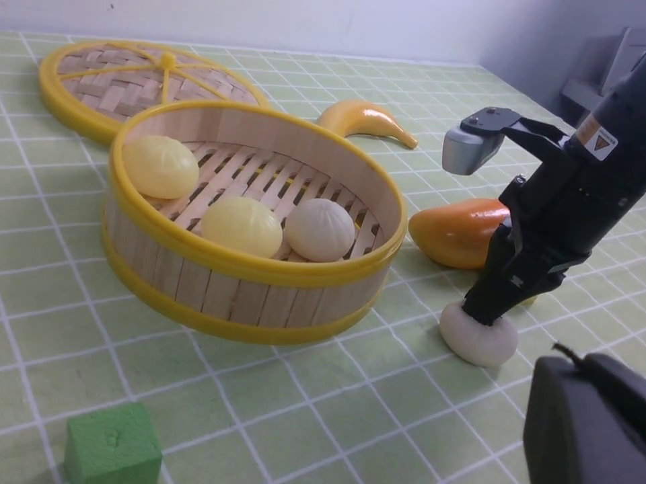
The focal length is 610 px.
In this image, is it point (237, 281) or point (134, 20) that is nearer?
point (237, 281)

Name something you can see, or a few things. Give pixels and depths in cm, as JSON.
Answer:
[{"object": "yellow warning label", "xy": [593, 127], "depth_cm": 35.9}]

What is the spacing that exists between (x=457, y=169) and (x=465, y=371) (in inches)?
6.16

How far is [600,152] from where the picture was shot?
35.2 cm

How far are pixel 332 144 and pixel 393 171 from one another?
0.168m

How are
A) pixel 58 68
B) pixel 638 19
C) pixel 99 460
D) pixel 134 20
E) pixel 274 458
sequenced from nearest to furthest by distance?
pixel 99 460 → pixel 274 458 → pixel 58 68 → pixel 134 20 → pixel 638 19

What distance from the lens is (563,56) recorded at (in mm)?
1335

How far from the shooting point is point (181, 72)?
624mm

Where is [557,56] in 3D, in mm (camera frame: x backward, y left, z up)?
(-1327, -512, 405)

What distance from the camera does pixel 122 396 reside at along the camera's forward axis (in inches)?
13.35

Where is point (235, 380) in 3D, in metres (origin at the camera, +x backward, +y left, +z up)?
(-0.372, 0.053, -0.085)

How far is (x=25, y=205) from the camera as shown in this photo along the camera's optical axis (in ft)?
1.458

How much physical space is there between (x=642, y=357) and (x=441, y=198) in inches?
10.04

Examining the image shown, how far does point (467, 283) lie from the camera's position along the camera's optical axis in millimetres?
542

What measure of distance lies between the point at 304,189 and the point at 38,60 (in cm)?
32.6

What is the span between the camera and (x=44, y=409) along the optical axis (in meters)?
0.320

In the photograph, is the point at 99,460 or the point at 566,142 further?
the point at 566,142

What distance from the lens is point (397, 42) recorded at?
3.373ft
